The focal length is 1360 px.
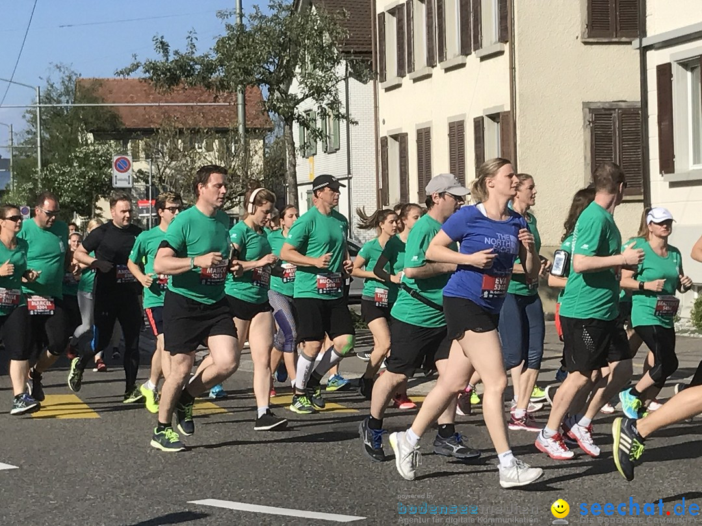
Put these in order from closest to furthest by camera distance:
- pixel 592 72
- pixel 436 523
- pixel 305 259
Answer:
pixel 436 523 < pixel 305 259 < pixel 592 72

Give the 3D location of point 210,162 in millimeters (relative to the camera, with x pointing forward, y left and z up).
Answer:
(53875, 5556, 3965)

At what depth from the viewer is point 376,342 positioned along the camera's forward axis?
1215cm

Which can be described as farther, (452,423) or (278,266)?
(278,266)

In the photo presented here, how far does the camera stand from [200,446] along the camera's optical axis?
32.0ft

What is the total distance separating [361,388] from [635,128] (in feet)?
51.5

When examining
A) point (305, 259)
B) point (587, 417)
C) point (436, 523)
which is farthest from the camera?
point (305, 259)

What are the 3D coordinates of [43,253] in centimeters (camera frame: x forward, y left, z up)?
(1225, 276, 8)

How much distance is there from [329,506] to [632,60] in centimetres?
2080

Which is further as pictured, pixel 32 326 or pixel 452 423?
pixel 32 326

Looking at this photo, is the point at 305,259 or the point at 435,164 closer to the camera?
the point at 305,259

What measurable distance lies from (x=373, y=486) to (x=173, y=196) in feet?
17.0

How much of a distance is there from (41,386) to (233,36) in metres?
18.1

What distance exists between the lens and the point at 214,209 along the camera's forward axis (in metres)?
9.62

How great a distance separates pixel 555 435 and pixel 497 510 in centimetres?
181

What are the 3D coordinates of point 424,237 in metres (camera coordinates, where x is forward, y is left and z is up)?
(9.30, -0.50, 0.18)

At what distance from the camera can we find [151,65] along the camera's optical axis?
3309 cm

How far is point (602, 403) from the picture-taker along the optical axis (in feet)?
29.9

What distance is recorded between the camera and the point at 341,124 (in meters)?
43.0

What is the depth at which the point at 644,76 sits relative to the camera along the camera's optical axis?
21.8 meters

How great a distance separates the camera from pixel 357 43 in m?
41.7

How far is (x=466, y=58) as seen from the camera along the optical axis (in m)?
28.8

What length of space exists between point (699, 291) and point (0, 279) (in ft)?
39.6
